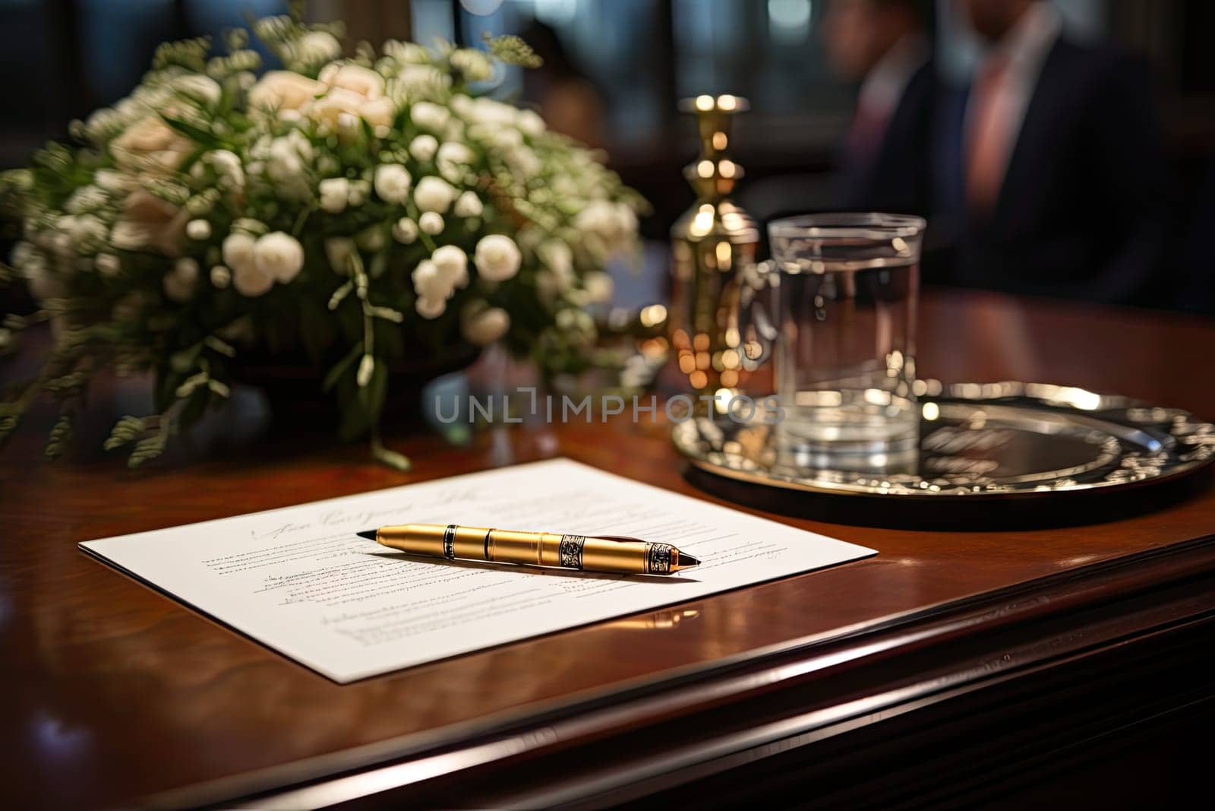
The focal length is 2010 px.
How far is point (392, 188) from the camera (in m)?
1.020
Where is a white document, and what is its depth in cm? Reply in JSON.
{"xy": [451, 600], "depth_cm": 78.8}
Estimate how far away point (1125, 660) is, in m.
0.790
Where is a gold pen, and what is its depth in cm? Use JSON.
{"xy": [534, 549], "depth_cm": 82.2}
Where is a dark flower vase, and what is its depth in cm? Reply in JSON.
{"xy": [322, 407], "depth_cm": 107.8}
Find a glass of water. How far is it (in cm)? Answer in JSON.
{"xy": [844, 338], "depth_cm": 95.9}
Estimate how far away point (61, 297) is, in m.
1.074
